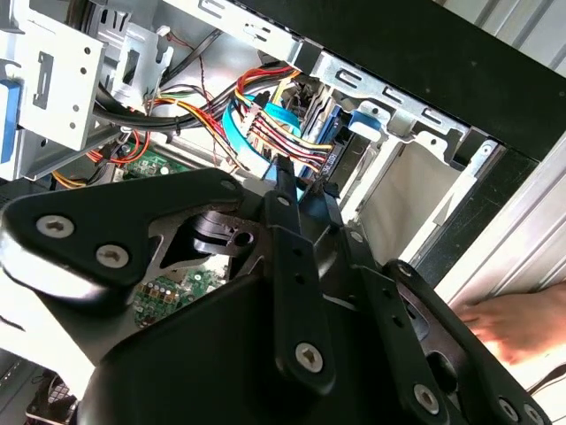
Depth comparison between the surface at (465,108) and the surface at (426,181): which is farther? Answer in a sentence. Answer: It would be the surface at (426,181).
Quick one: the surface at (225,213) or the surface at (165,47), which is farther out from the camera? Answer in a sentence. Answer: The more distant is the surface at (165,47).
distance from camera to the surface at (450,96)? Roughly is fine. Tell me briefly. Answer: About 16cm.
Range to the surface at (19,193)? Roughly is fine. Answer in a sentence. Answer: It's about 36cm away.
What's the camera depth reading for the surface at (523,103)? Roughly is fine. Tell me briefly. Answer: Around 16cm.
